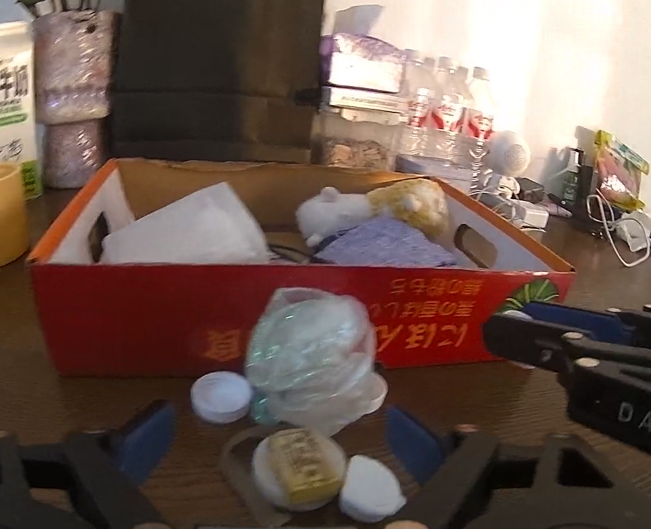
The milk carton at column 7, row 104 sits 388 millimeters from the camera.
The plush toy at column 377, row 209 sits 380 millimeters from the camera.
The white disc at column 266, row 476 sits 158 millimeters from the camera.
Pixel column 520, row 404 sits 241 millimeters from the camera.
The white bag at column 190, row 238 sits 230 millimeters from the camera.
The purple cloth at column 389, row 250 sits 312 millimeters from the camera.
